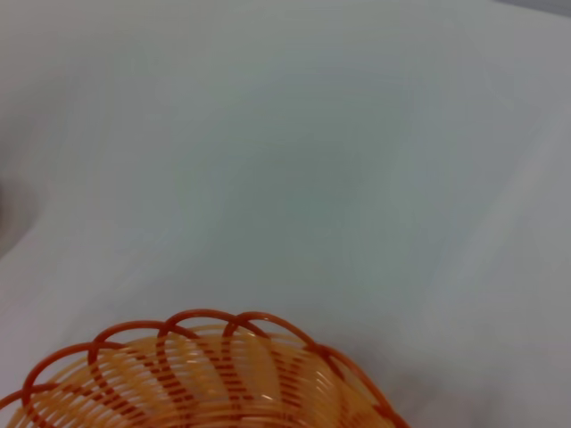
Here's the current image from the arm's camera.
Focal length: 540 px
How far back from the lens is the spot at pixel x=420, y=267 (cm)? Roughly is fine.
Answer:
27
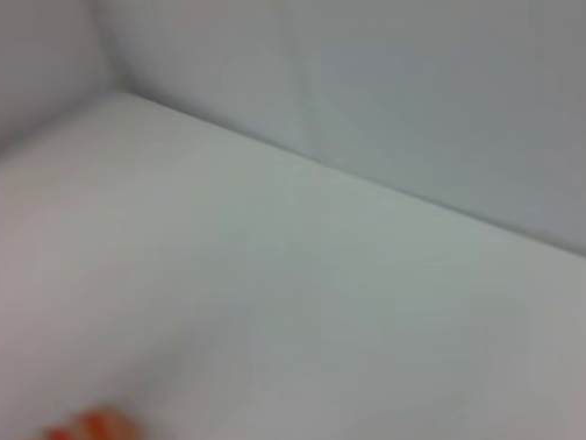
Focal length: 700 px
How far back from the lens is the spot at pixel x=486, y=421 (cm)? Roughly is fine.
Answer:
40
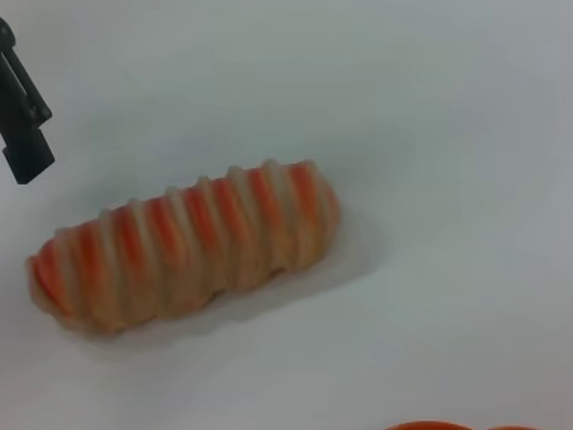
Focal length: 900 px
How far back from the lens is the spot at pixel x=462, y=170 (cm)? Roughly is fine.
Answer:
48
